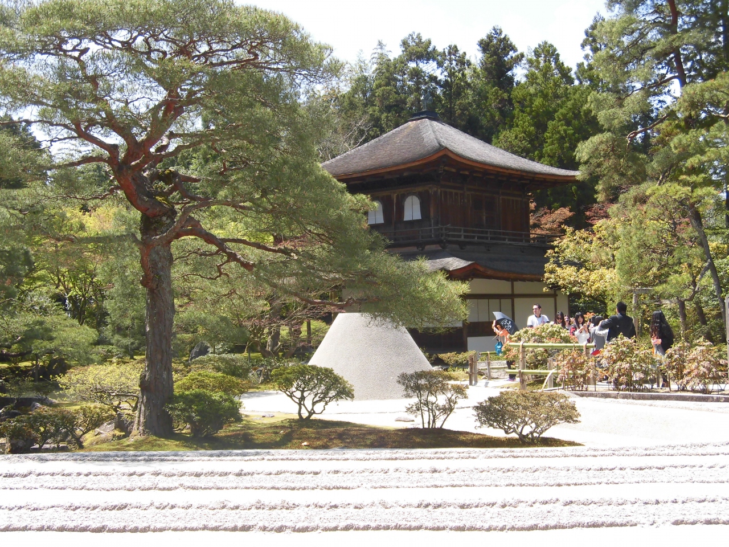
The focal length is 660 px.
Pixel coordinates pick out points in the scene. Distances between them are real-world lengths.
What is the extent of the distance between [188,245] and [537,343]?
19.8 feet

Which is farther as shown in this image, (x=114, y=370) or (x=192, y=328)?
(x=192, y=328)

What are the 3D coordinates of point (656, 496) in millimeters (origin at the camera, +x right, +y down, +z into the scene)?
(1971, 1503, 4430)

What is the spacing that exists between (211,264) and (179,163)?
15674mm

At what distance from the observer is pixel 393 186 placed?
2167 cm

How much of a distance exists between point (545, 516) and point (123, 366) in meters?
7.18

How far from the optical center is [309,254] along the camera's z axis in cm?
813

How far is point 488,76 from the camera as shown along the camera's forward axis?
39.2m

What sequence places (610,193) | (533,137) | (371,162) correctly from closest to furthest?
(610,193) < (371,162) < (533,137)

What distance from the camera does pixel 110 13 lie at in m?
6.75

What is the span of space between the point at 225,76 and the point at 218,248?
2.63 meters

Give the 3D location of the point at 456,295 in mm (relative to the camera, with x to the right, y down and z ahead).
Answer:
(1117, 266, 7980)

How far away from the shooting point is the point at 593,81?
115 feet

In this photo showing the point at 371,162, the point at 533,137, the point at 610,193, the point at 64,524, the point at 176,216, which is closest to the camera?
the point at 64,524

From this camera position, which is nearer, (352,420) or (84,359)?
(352,420)

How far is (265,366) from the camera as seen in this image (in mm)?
15953

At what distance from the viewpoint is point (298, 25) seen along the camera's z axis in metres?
7.49

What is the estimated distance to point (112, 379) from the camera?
902cm

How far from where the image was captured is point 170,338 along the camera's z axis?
847 cm

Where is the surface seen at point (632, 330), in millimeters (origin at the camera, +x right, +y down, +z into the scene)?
(4211, 891, 10328)

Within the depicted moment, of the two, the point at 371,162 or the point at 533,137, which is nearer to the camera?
the point at 371,162

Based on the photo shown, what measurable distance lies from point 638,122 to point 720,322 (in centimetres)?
2243

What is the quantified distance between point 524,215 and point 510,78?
18061 mm
